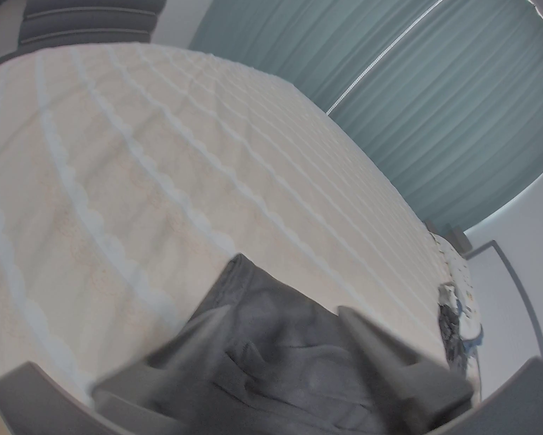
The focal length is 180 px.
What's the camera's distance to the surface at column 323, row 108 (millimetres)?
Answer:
1307
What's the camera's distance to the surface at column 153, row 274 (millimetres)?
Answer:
119
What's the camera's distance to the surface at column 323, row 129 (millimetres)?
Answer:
695
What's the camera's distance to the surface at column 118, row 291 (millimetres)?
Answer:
98
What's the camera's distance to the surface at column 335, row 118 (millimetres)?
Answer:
1313
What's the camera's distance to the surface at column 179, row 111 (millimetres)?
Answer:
239
